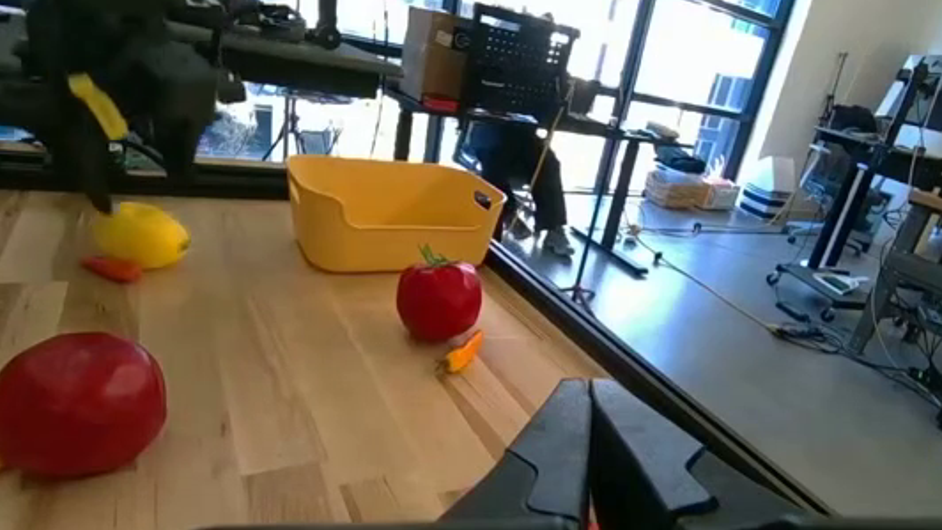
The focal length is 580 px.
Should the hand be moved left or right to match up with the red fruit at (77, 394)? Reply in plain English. From what I can see, left.
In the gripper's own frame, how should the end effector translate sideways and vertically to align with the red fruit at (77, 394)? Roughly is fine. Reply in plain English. It's 0.22 m left and 0.07 m down.
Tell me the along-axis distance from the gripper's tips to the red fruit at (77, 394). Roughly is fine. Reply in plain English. 0.12 m or so.
